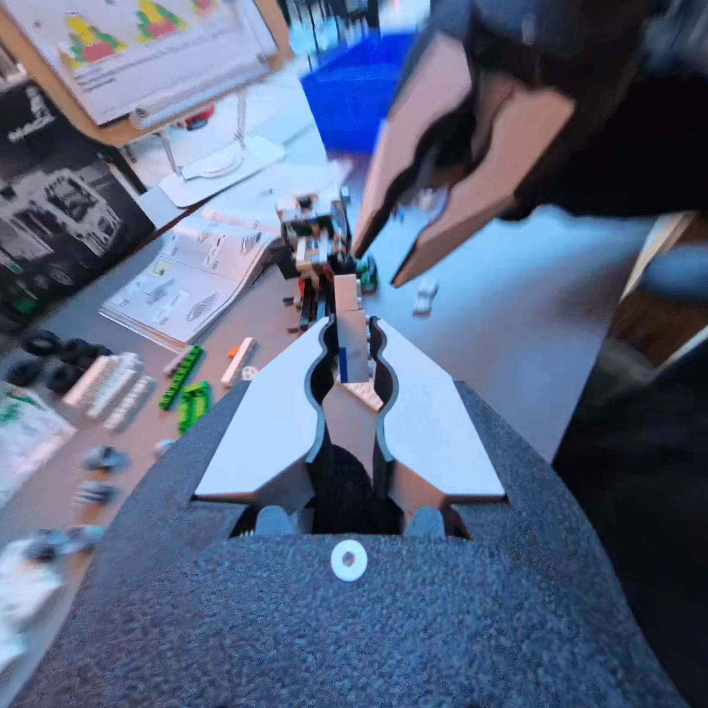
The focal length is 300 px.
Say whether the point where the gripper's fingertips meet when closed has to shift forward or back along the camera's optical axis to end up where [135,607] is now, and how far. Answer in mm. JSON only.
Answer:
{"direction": "back", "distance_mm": 108}

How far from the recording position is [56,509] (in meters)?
0.24

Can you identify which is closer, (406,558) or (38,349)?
(406,558)

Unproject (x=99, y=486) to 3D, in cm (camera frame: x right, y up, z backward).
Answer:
(-19.8, -10.4, -23.1)

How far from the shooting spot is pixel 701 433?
18.1cm

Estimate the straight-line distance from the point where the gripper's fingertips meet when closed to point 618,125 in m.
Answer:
0.23

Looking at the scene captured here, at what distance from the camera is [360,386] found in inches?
10.05

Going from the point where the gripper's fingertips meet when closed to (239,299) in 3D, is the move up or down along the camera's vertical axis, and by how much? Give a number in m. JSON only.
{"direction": "up", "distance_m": 0.049}

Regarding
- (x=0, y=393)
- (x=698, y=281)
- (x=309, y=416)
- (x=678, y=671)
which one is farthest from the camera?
(x=0, y=393)

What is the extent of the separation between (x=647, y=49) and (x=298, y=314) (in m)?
0.30

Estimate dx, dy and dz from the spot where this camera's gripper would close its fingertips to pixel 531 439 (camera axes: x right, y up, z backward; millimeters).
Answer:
(126, -75, -58)

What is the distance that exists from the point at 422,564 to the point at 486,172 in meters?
0.15

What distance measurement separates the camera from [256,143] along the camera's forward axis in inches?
23.50

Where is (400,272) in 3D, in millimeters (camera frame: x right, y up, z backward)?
(23, 41, -149)

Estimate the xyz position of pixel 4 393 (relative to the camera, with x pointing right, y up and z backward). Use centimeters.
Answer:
(-38.7, -4.3, -32.9)

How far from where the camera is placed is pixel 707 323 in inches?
28.51

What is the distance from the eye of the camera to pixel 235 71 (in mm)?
421

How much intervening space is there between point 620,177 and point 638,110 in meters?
0.04

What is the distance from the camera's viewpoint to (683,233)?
638mm

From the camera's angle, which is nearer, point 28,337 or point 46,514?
point 46,514

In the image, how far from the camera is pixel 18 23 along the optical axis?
0.33 m

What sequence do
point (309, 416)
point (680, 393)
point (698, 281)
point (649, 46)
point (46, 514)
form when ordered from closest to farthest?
point (309, 416) < point (649, 46) < point (680, 393) < point (46, 514) < point (698, 281)

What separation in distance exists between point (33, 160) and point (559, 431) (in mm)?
608

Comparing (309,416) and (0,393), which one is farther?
(0,393)

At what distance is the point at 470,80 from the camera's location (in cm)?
13.3

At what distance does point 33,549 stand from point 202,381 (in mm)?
158

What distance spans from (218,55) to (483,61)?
18.62 inches
